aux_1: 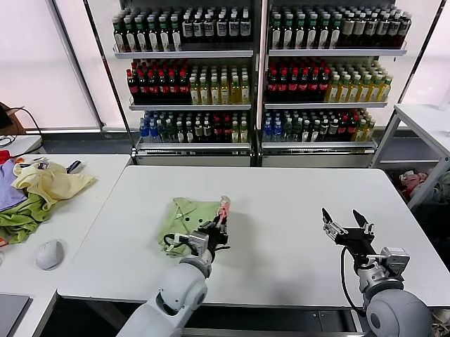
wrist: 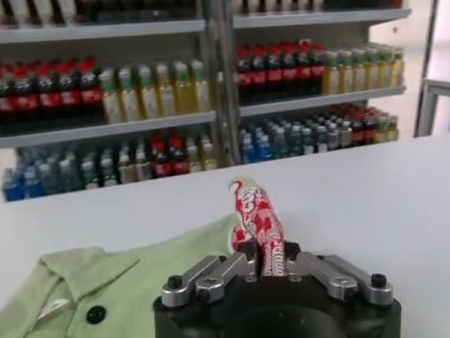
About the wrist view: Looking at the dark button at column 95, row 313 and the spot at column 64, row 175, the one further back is the spot at column 64, row 175.
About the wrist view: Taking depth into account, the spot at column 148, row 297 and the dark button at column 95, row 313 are 0.05 metres apart.
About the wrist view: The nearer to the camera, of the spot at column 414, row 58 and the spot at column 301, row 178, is the spot at column 301, row 178.
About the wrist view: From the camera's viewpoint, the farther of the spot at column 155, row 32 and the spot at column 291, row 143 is the spot at column 291, row 143.
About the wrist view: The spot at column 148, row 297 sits 0.30 metres from the camera.
